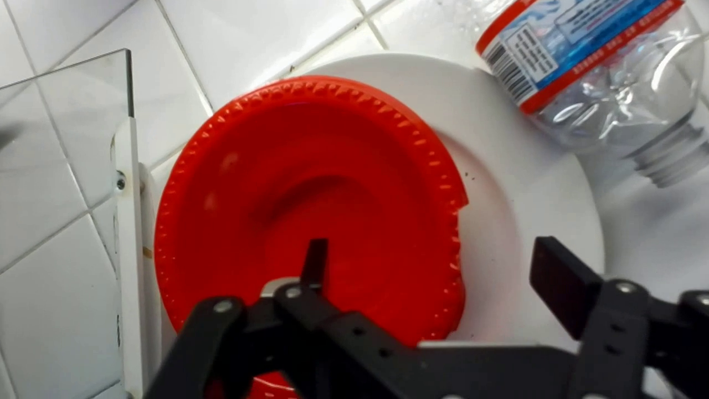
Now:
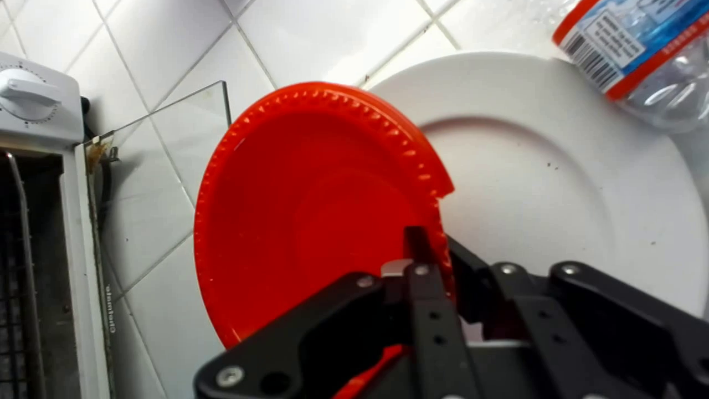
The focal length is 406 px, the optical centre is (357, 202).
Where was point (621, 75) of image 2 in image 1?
[535, 89]
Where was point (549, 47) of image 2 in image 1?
[472, 55]
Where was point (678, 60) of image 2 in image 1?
[585, 83]
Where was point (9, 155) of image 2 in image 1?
out of view
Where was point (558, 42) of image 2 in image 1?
[481, 51]
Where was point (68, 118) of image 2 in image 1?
out of view
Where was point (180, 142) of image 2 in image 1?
[72, 115]
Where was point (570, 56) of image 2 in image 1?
[490, 66]
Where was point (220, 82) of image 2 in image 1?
[124, 50]
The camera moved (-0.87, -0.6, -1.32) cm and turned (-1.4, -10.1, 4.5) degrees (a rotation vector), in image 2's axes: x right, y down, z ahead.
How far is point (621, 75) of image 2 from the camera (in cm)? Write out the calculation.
Same point in image 1: (535, 89)
Lens distortion: small
Without the rotation = (535, 89) rotated by (1.4, 10.1, -4.5) degrees = (619, 48)
Shift in y = 48 − 75 = -27 px
Pixels from centre = 48 − 202 = -154 px
Depth = (focal length × move down − pixels from centre × move ahead) / shift = (406 × (-0.6) − (-154) × (-1.32)) / (-27) = (-243.6 − 203.28) / (-27) = -446.88 / (-27) = 16.6 cm
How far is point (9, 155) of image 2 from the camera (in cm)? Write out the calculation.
Same point in image 1: out of view, so can't triangulate
Estimated depth ≈ 30.6 cm
